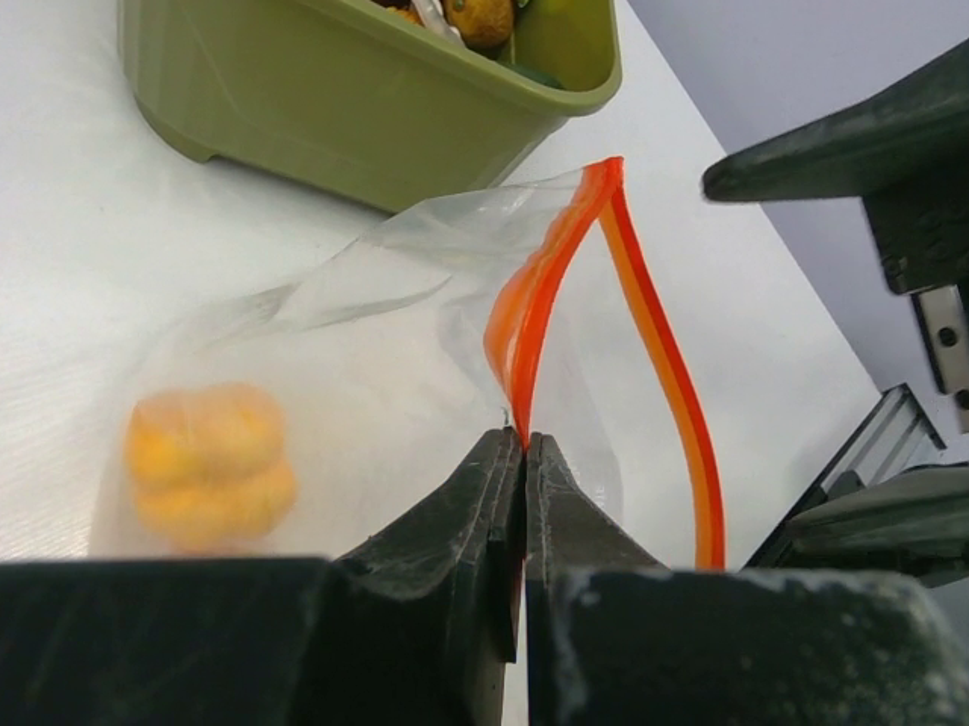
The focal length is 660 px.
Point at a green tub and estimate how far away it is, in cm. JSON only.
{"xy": [312, 89], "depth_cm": 34.1}
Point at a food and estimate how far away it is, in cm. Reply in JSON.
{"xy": [214, 483], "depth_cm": 33.9}
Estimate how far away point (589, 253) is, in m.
0.58
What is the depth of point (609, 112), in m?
0.69
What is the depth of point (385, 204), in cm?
43.9
